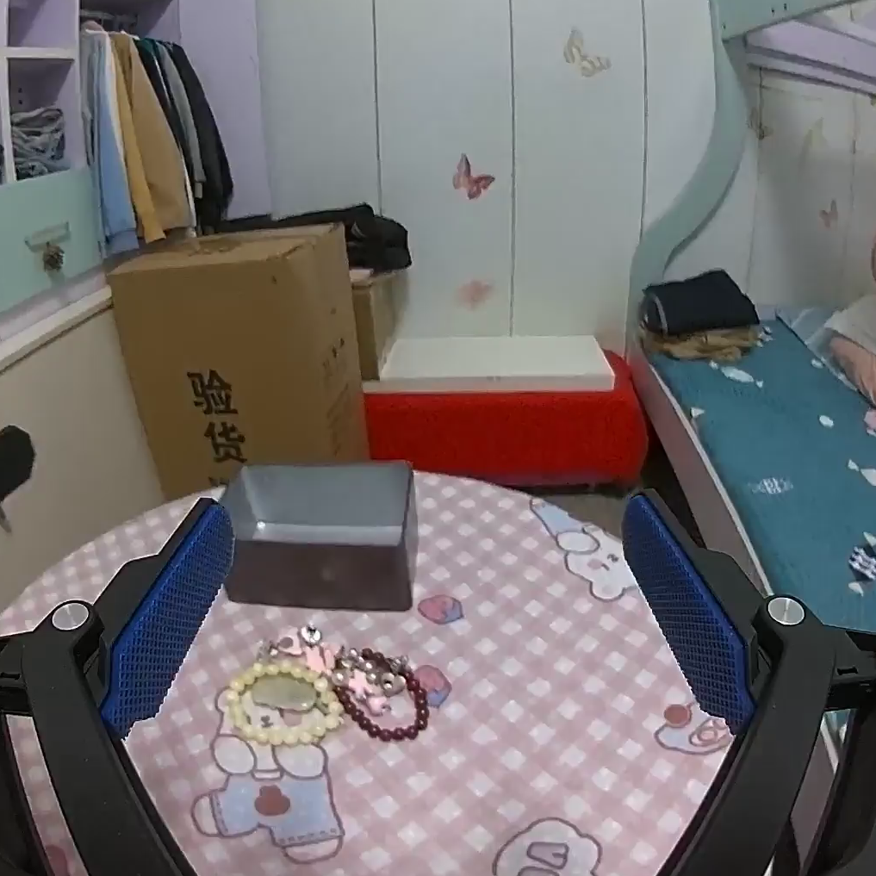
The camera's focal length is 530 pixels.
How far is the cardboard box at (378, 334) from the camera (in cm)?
145.2
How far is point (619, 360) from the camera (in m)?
1.637
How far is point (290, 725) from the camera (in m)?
0.265
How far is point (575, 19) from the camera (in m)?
1.281
